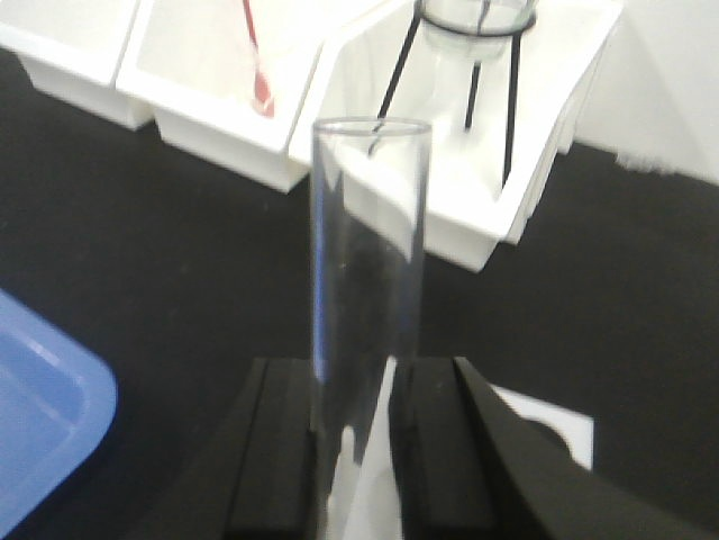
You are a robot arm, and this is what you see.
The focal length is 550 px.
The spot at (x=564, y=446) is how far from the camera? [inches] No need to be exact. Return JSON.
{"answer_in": 11}

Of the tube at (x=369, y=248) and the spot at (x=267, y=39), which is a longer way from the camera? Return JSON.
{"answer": "spot at (x=267, y=39)"}

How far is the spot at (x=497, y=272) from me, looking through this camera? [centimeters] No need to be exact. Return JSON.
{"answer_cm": 38}

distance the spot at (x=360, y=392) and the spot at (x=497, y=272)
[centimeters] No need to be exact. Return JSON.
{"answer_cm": 30}

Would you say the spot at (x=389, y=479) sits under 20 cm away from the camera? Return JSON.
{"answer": true}

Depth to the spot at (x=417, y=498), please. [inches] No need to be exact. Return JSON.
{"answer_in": 3}

